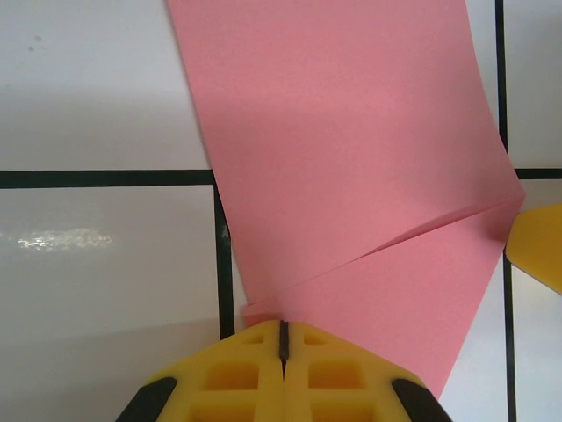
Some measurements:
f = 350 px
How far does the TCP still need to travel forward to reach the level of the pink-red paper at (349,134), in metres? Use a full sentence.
The pink-red paper at (349,134) lies ahead of the gripper tips, along the gripper axis, by 0.034 m.
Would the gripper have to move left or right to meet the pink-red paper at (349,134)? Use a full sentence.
Relative to the gripper, the pink-red paper at (349,134) is on the right.
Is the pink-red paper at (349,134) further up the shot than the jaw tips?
Yes.
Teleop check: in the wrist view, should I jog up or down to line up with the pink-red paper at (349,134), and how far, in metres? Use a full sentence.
For the arm to point straight at the pink-red paper at (349,134), its up/down shift in the gripper's own frame is 0.047 m up.
